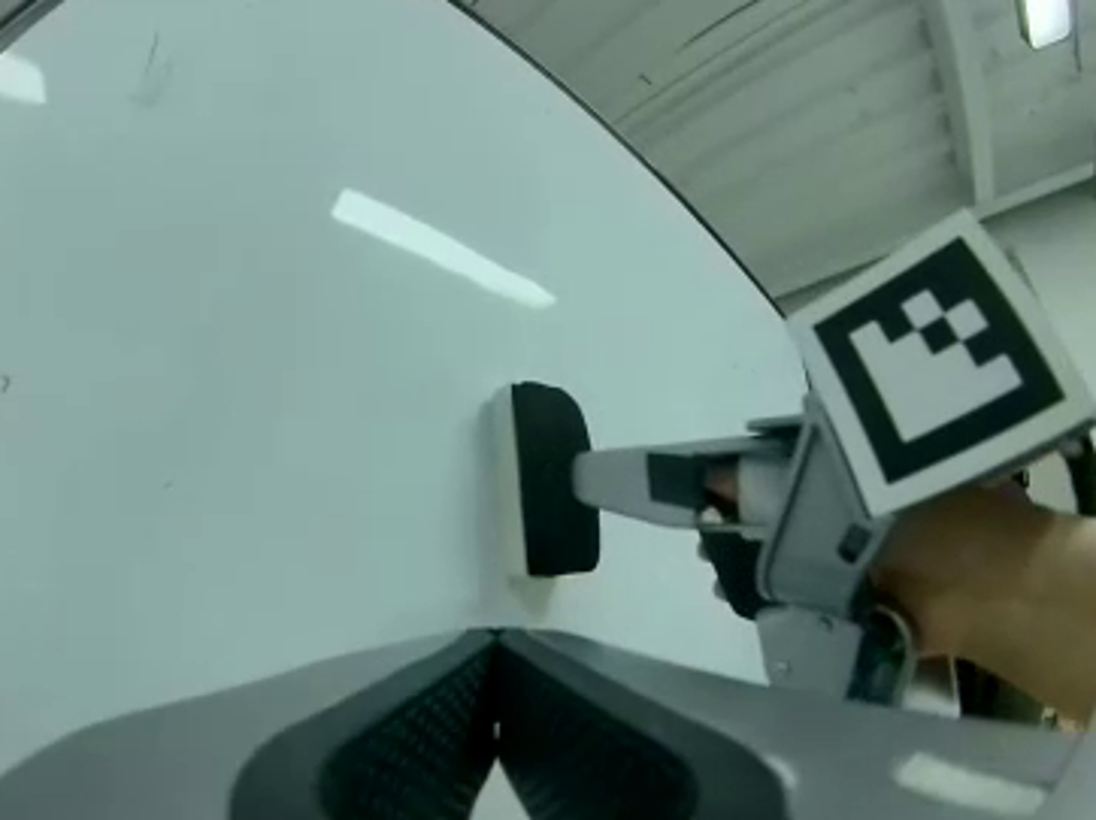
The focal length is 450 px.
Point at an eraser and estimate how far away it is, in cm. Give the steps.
Position in the image: (549, 479)
Edge pixels: (537, 381), (556, 577)
Apparent size = √((556 - 537)² + (577 - 381)²) = 197 px
Actual size ≈ 10.7 cm
Depth = focal length · actual size / apparent size = 450 · 10.7 / 197 = 24.4 cm
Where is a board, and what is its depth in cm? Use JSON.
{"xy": [143, 397], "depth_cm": 14.8}
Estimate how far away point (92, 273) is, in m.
0.14
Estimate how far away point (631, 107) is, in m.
1.33
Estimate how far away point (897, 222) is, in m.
1.52
